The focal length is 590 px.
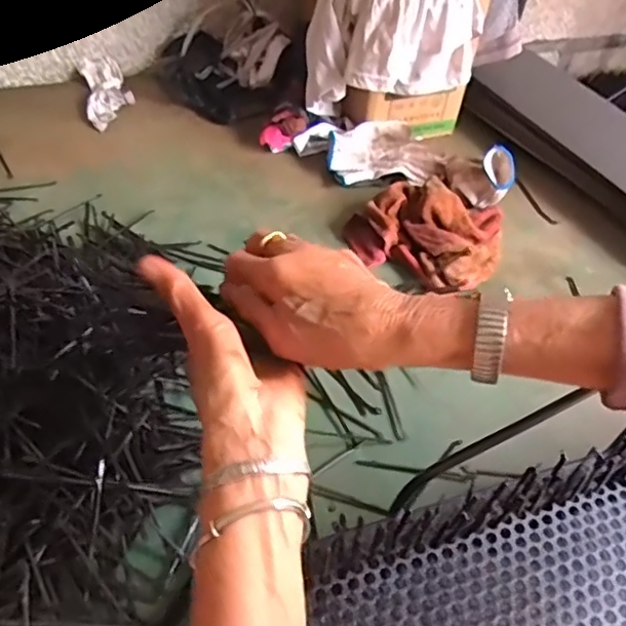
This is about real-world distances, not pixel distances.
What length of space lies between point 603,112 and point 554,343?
76.6 centimetres

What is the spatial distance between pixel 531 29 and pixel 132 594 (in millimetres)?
1318

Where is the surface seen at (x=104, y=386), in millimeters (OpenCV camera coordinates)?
(-191, 67, 543)

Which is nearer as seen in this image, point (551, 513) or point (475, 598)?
point (475, 598)

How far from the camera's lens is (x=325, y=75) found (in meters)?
0.817

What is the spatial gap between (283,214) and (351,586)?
0.500m

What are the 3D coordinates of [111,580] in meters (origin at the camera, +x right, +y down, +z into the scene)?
(-0.154, 0.204, 0.452)

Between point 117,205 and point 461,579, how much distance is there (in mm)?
599

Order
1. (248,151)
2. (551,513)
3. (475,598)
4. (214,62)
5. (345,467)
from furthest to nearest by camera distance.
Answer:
(214,62), (248,151), (345,467), (551,513), (475,598)

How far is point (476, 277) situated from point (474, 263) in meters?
0.018

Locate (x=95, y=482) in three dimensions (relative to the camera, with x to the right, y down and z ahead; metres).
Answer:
(-0.168, 0.132, 0.460)

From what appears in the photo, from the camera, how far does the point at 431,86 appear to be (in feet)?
2.716

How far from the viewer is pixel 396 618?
1.253 ft

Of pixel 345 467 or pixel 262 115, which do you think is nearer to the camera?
pixel 345 467

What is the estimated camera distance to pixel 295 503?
29.0cm

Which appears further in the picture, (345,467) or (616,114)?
(616,114)

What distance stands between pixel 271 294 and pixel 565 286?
511 mm

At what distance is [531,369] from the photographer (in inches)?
12.23

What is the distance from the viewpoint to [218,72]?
999mm

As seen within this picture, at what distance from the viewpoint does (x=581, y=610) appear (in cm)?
39.0

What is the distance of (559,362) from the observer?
30.4 centimetres

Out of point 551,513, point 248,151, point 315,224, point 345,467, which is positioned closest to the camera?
point 551,513

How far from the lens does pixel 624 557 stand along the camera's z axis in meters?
0.419
